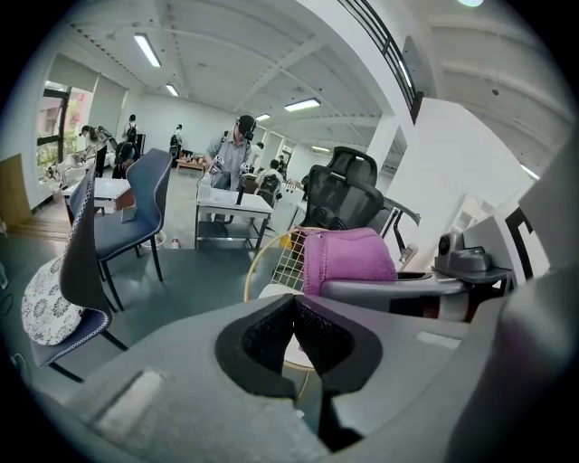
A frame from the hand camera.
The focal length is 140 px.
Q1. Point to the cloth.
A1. (348, 259)

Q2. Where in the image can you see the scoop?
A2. I don't see a scoop.

